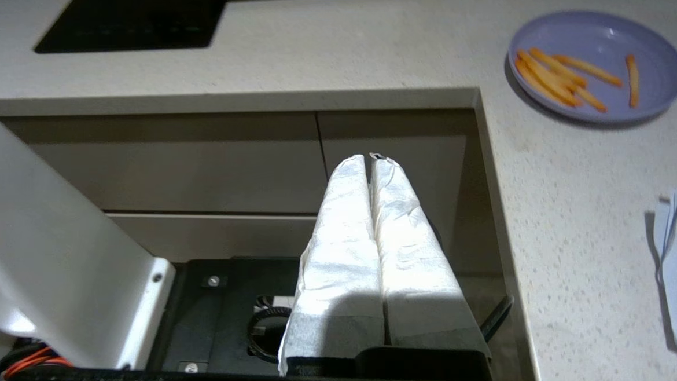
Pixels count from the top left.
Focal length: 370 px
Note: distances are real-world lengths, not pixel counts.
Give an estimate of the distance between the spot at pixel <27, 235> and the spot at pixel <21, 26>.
644mm
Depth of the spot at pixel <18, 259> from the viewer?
266mm
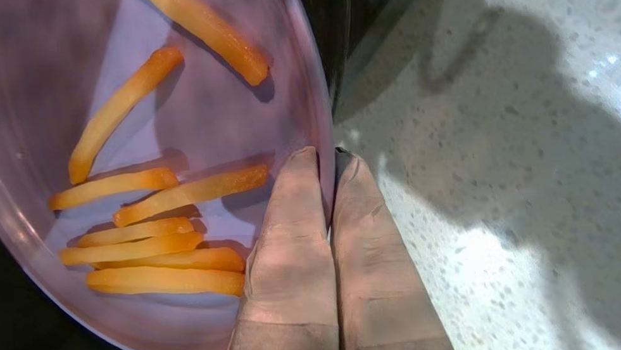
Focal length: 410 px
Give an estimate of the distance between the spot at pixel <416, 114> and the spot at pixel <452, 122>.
16mm
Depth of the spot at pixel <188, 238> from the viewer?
169mm
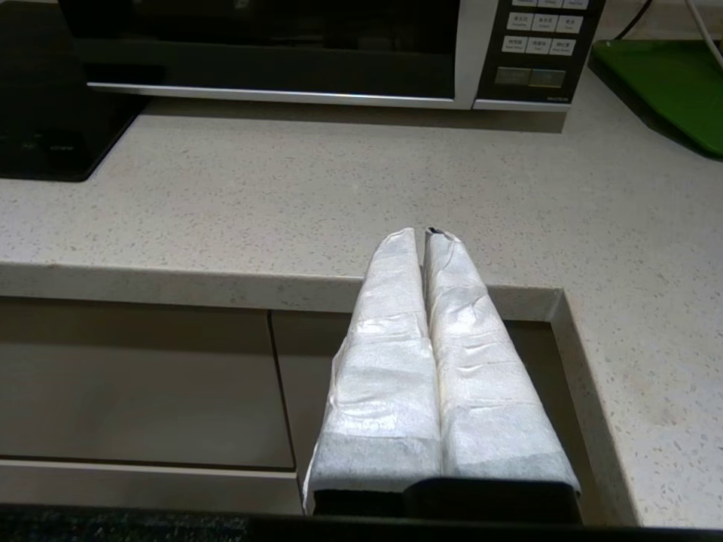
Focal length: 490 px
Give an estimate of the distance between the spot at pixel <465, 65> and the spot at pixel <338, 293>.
239mm
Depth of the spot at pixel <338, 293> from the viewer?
348mm
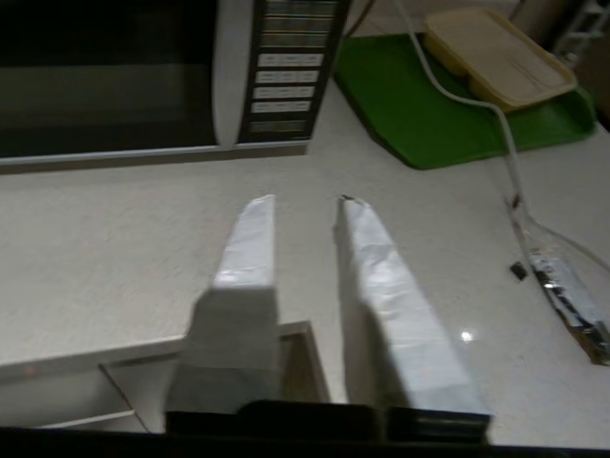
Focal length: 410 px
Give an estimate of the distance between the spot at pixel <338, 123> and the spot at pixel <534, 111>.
336mm
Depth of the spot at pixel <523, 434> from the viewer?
413mm
